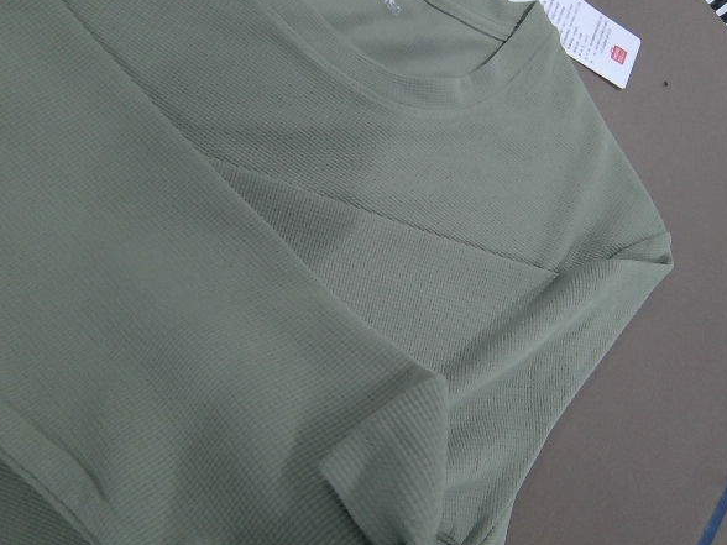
camera depth of point column 599, row 354	0.37 m
point column 20, row 431 depth (from camera)	0.22 m
point column 680, row 33 z-depth	0.40 m
proximity winner point column 450, row 504 vs point column 45, row 539	point column 45, row 539
true distance point column 162, row 258 to point column 539, row 305	0.23 m
